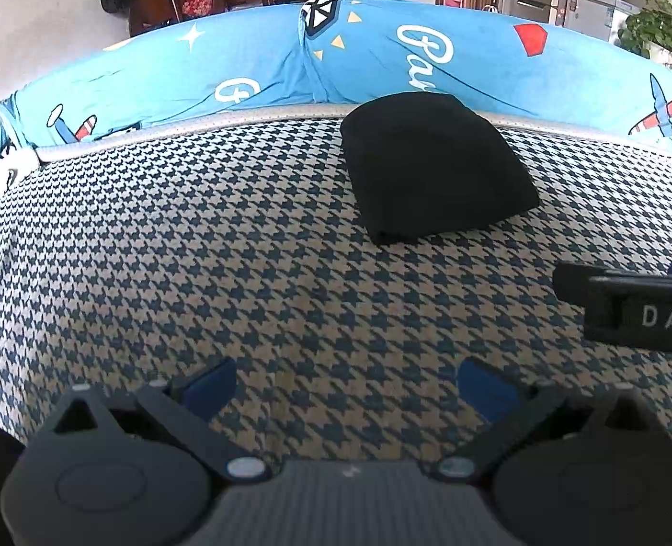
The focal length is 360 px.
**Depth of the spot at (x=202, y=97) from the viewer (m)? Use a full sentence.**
From the lens, the spot at (x=202, y=97) is about 0.499 m away.

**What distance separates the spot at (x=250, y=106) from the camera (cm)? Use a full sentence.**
In this image, the depth of the spot at (x=250, y=106) is roughly 50.3 cm.

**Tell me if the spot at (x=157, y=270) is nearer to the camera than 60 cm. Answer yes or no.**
Yes

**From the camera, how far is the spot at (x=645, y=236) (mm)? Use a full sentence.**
The camera sees the spot at (x=645, y=236) at a depth of 303 mm.

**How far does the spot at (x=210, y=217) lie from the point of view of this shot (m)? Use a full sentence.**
The z-distance from the camera to the spot at (x=210, y=217) is 0.360 m.

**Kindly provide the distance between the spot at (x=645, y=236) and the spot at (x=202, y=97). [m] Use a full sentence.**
The actual distance between the spot at (x=645, y=236) and the spot at (x=202, y=97) is close to 0.659 m.

